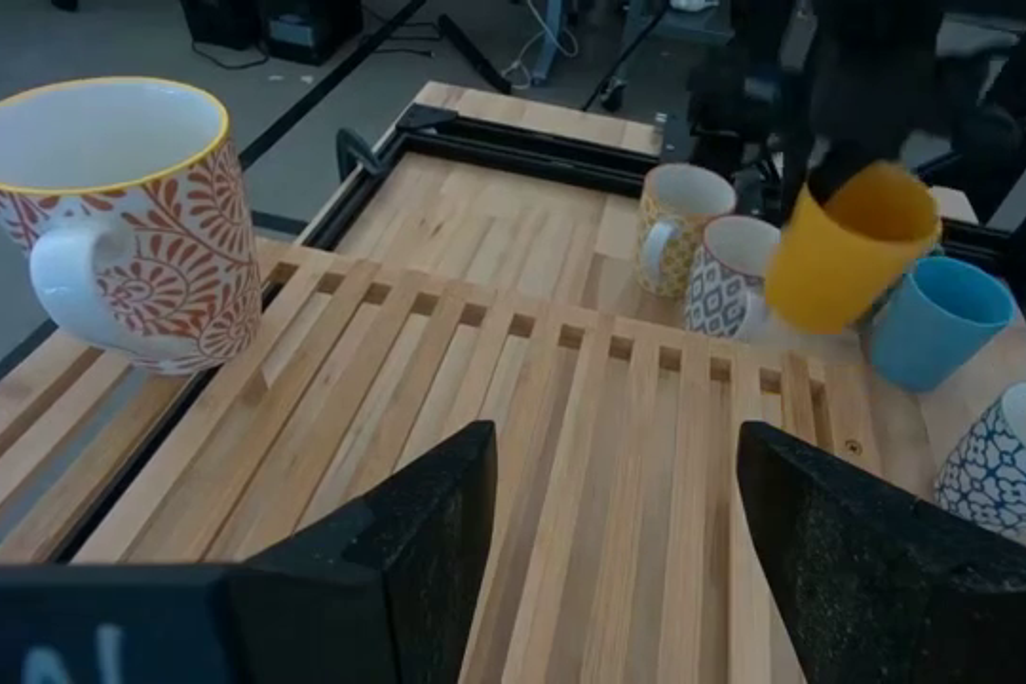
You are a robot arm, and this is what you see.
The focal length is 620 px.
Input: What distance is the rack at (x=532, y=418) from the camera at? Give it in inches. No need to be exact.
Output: approx. 11 in
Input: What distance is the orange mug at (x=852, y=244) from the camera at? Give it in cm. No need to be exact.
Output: approx. 37 cm
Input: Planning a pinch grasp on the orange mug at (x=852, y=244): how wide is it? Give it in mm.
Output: approx. 84 mm
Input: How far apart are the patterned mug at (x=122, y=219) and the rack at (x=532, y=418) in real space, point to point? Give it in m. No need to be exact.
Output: approx. 0.18 m
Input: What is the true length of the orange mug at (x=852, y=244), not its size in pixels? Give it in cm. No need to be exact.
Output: approx. 12 cm
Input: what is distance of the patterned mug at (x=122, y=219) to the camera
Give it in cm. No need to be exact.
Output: approx. 21 cm
